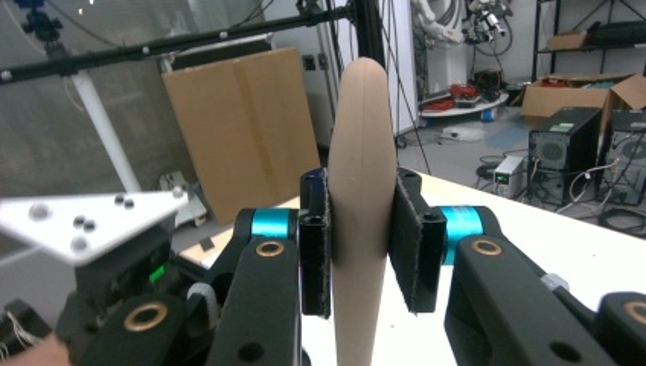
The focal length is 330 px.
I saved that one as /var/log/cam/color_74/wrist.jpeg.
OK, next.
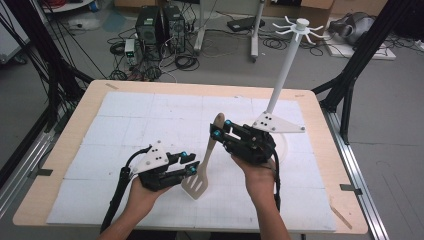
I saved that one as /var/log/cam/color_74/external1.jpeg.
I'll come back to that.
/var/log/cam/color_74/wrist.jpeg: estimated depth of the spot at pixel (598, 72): 2.7m
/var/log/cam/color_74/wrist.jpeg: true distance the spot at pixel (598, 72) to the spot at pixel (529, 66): 0.5m
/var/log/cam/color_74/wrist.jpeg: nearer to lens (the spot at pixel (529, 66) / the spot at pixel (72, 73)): the spot at pixel (72, 73)
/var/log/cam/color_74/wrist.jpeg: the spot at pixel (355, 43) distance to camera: 1.5m
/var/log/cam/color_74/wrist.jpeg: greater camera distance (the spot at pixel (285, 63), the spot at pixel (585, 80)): the spot at pixel (585, 80)
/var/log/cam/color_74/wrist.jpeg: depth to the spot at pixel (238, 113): 1.9m
